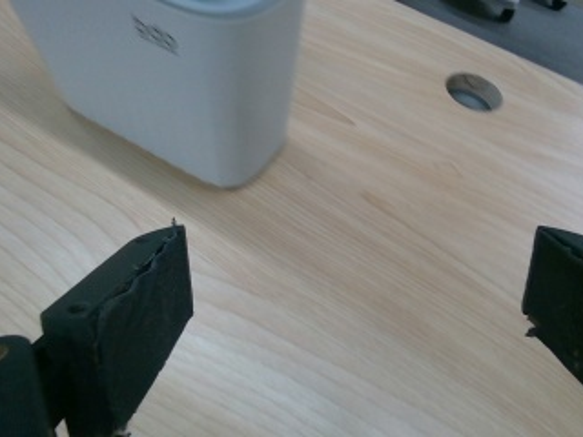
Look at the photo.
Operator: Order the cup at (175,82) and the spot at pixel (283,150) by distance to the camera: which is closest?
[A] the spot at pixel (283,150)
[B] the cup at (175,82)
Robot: [B] the cup at (175,82)
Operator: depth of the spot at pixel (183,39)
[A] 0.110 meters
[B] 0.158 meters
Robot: [B] 0.158 meters
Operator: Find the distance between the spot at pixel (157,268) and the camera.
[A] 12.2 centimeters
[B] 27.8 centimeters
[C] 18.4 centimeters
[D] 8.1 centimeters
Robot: [D] 8.1 centimeters
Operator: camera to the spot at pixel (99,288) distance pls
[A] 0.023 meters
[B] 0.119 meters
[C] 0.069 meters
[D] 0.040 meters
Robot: [C] 0.069 meters
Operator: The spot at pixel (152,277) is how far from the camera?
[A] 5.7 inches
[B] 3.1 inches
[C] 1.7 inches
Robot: [B] 3.1 inches
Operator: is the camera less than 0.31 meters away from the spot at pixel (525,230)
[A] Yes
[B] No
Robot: [A] Yes
